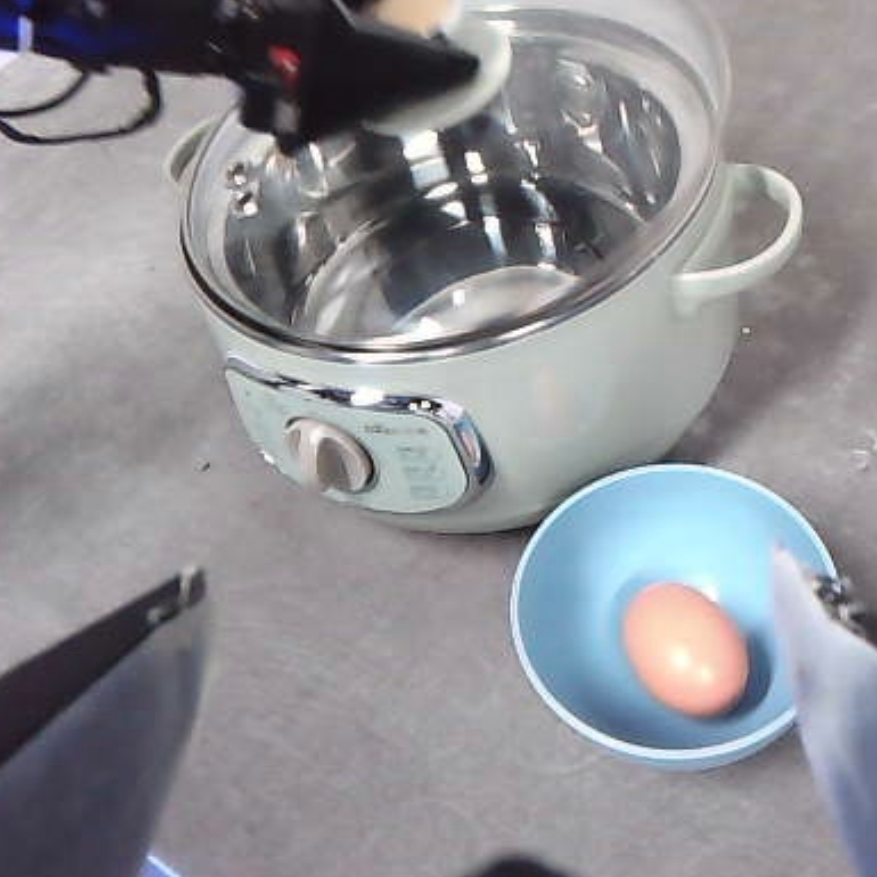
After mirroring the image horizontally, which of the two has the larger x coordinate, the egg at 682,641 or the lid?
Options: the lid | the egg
the lid
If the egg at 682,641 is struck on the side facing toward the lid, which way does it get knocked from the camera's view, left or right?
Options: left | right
right
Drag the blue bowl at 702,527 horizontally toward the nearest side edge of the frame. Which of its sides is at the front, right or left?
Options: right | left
right
